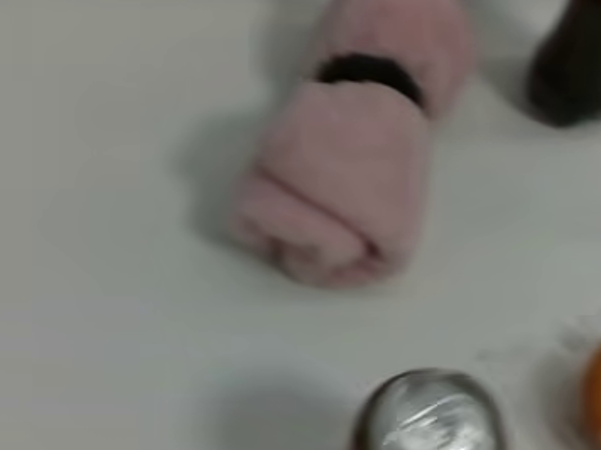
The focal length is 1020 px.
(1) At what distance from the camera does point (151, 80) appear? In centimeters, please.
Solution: Point (151, 80) sits about 59.6 cm away.
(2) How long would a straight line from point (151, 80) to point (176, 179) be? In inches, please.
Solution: Around 2.7 in.
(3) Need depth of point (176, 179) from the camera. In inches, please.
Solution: The depth is 22.2 in.
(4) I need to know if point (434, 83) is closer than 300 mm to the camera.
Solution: nope
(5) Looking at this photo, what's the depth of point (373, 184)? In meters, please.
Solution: 0.484 m.
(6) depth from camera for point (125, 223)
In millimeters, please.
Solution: Roughly 547 mm.
